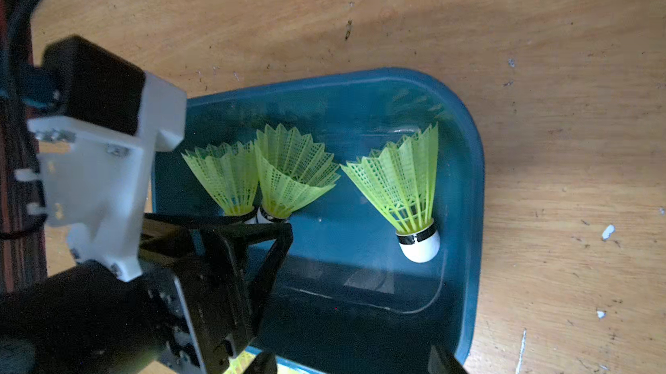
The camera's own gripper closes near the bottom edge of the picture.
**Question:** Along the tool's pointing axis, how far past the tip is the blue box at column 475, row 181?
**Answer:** 51 mm

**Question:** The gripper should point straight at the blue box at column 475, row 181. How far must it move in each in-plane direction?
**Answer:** Right 58 mm, then up 46 mm

